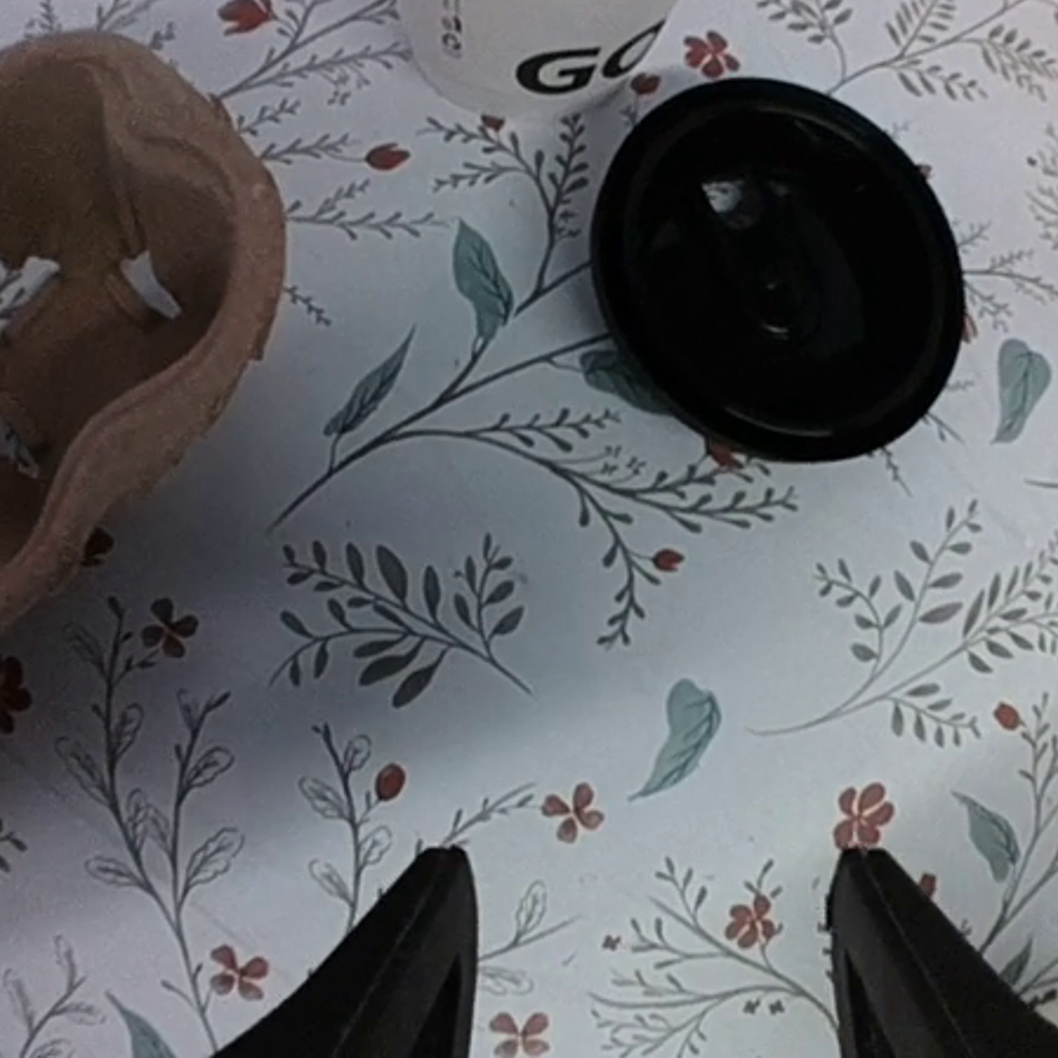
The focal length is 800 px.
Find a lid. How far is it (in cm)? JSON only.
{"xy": [778, 269], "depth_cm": 18.5}
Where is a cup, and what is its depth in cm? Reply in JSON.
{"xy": [531, 20], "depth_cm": 14.0}
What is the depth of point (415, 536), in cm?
16.0
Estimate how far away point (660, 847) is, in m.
0.16
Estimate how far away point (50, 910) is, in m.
0.12
